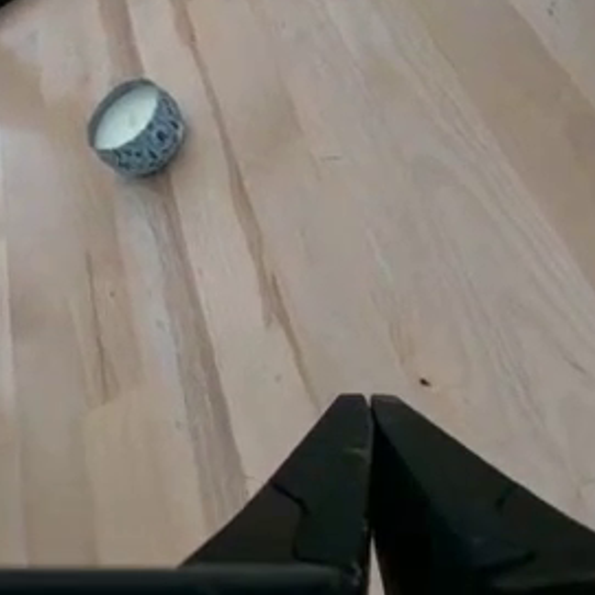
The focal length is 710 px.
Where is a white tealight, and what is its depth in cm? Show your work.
Position in the image: (126, 117)
Opposite edges: (96, 147), (155, 88)
Size in pixels = sqrt((155 - 96)**2 + (147 - 88)**2) = 83 px
True size ~ 5.5 cm
Distance = focal length * true size / size in pixels = 710 * 5.5 / 83 = 47.0 cm
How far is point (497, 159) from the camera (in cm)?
37.0
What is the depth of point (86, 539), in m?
0.382
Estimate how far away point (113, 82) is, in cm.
54.9
